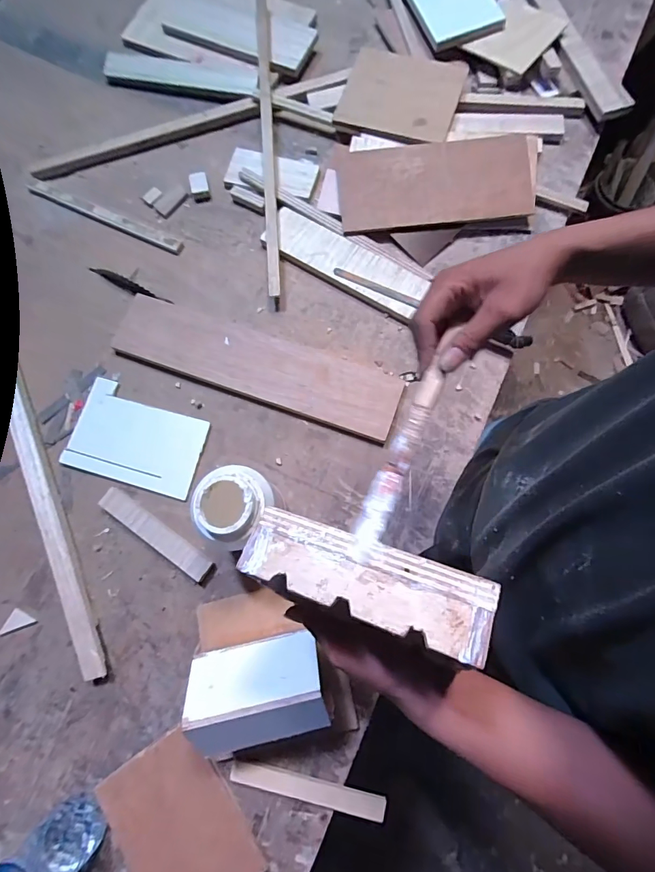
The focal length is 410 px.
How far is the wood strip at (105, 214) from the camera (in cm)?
71.1
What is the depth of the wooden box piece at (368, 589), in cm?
25.8
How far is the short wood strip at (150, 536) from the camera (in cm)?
57.2
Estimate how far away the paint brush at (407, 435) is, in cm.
29.6
